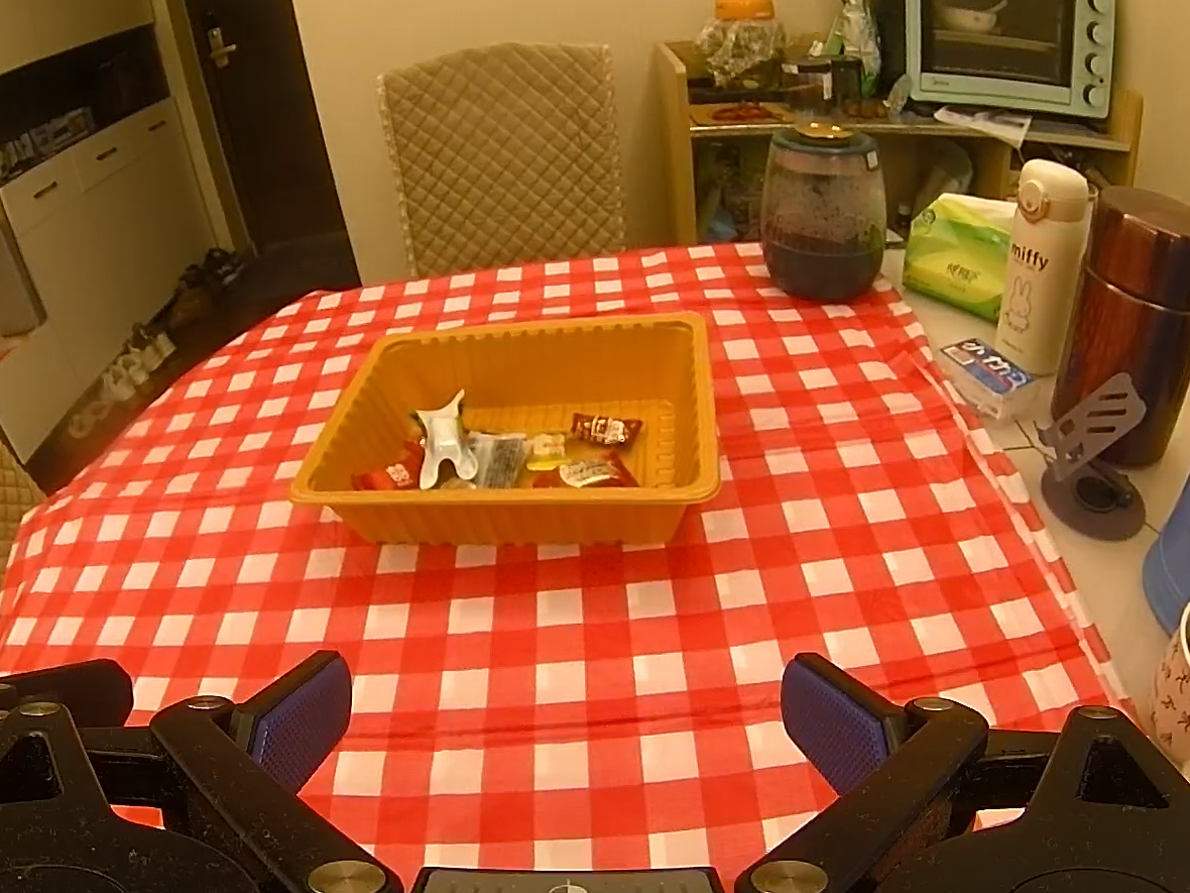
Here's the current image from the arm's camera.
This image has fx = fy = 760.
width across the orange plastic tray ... 11 inches.
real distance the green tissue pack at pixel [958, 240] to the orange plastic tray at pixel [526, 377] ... 18 inches.
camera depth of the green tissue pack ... 26 inches.
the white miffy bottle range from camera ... 19 inches.
